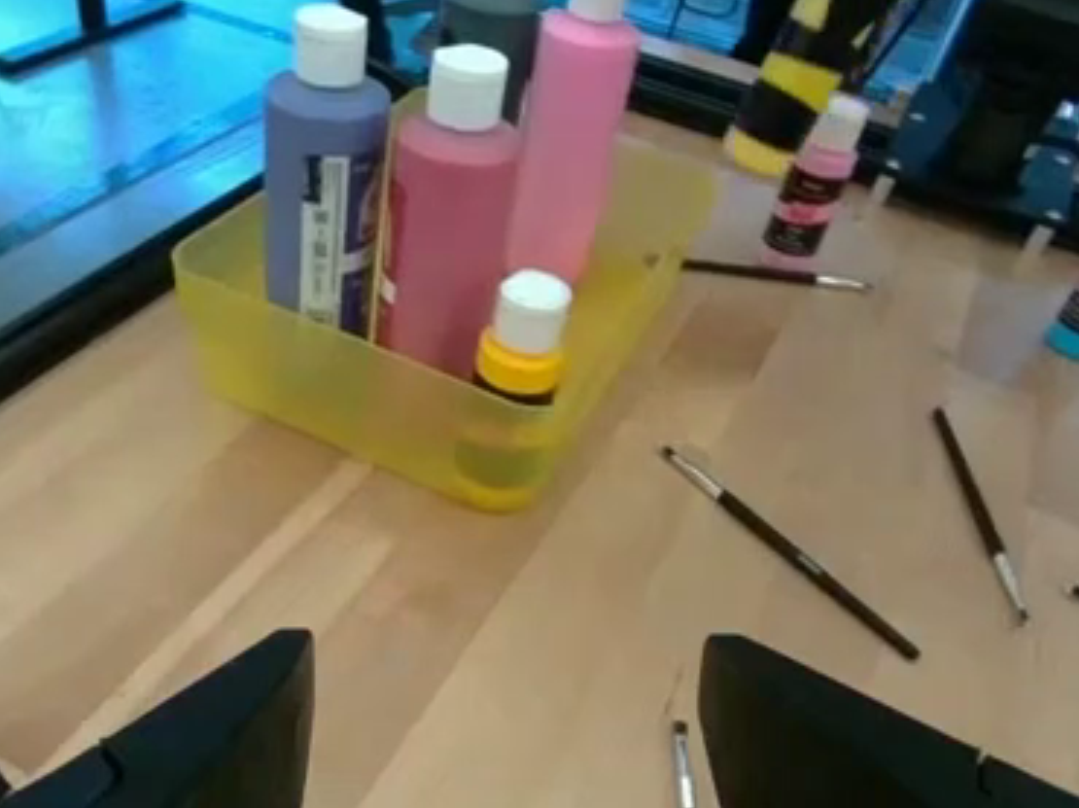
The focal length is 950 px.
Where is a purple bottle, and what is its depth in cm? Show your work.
Position in the image: (328, 103)
Opposite edges: (266, 163), (379, 173)
Apparent size = √((379 - 266)² + (173 - 163)²) = 113 px
Real size ≈ 4.5 cm
Distance from the camera = focal length · real size / apparent size = 950 · 4.5 / 113 = 37.8 cm
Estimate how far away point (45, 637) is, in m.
0.340
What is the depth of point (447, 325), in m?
0.388
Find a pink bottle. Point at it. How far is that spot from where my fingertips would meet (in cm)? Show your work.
Where the fingertips would meet: pixel (504, 673), depth ≈ 11.0 cm
Pink bottle: pixel (573, 103), depth ≈ 45.9 cm
Ahead = object depth - fingertip depth = 45.9 - 11.0 = 34.9 cm
Right of the fingertips ≈ 6.6 cm
Down from the fingertips ≈ -21.6 cm
Distance = √(ahead² + right² + down²) = √(34.9² + 6.6² + (-21.6)²) = 41.6 cm
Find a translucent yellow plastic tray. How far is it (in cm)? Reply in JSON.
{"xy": [476, 444], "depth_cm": 37.9}
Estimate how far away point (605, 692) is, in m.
0.349
